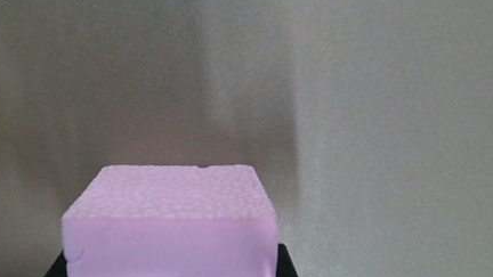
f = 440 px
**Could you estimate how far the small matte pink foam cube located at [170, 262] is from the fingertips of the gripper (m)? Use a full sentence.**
The distance separating the small matte pink foam cube located at [170, 262] from the fingertips is 0.050 m.

